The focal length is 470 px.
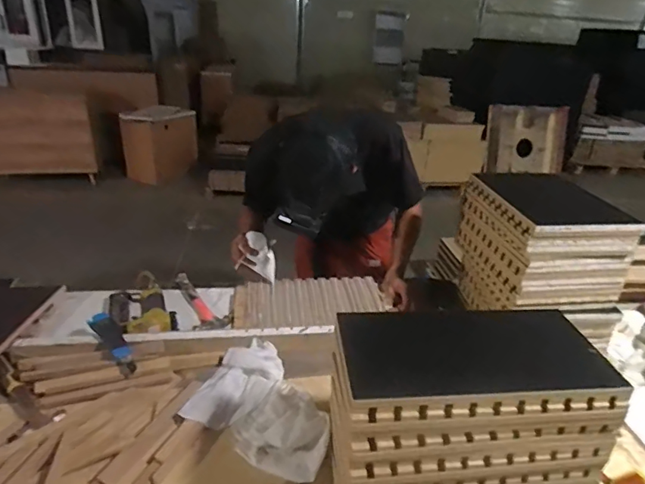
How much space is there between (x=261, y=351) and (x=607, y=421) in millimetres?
605

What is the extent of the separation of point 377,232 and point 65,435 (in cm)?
106.6

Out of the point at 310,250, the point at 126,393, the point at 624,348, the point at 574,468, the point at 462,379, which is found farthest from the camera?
the point at 310,250

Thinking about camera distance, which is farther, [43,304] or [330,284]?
[330,284]

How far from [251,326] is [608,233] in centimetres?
75.5

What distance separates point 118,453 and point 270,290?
0.52 meters

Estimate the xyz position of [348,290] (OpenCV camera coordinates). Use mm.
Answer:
(66, 124, 1194)

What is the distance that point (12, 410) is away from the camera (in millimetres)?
816

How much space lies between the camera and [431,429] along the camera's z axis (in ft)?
1.85

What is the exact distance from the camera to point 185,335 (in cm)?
97.5

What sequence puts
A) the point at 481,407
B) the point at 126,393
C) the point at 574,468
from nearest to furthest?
1. the point at 481,407
2. the point at 574,468
3. the point at 126,393

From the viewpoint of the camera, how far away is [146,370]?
2.925 feet

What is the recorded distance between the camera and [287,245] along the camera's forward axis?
1349 mm

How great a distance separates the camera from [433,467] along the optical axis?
58.9 cm

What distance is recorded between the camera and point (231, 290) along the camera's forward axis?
1.17m

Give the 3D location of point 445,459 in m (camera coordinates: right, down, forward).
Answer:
(0.157, 0.277, 0.588)

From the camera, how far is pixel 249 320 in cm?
105.4

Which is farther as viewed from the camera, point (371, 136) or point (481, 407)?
point (371, 136)

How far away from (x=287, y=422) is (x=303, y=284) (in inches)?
19.23

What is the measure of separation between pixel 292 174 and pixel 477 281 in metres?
0.54

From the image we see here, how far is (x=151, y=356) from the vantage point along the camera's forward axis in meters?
0.92

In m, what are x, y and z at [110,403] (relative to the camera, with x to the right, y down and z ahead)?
(-0.366, 0.279, 0.826)

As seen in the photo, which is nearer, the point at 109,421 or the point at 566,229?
the point at 109,421
